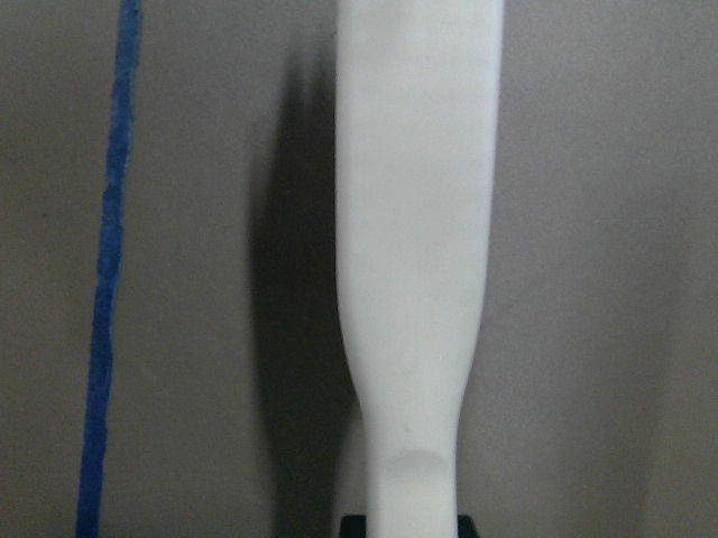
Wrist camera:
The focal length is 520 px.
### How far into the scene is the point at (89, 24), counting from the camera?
It's roughly 20.9 cm from the lens.

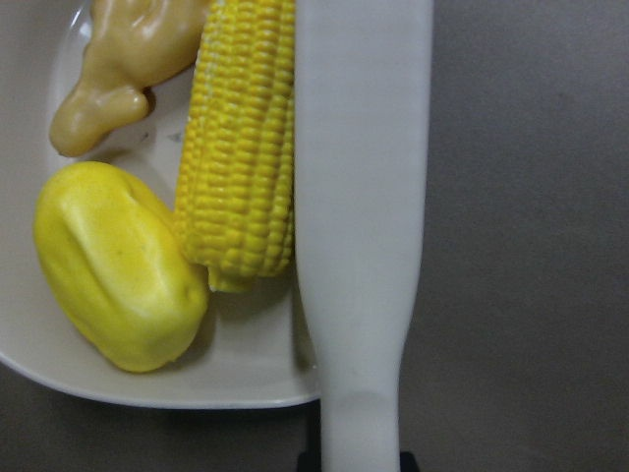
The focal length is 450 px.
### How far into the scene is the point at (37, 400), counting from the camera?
It's roughly 25.7 cm from the lens.

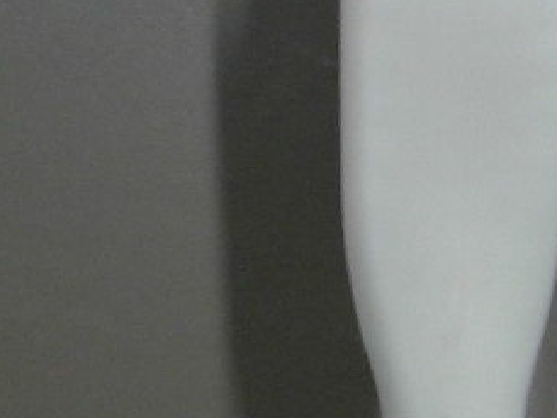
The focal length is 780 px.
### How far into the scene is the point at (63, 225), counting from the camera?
It's roughly 20.9 cm from the lens.

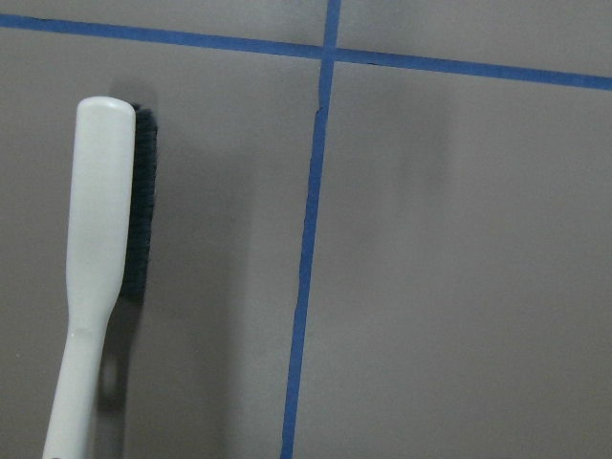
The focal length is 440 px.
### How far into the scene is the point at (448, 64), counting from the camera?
It's roughly 35.3 cm from the lens.

